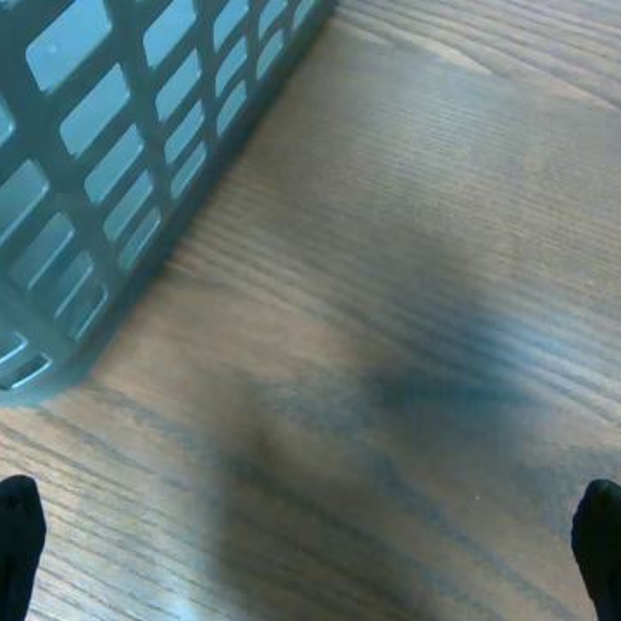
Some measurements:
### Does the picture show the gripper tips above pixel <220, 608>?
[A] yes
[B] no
A

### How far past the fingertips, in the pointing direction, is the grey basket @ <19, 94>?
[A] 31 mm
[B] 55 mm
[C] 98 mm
B

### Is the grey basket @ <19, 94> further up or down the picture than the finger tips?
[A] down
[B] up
B

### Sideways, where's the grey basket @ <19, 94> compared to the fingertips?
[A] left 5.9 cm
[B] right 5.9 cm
A

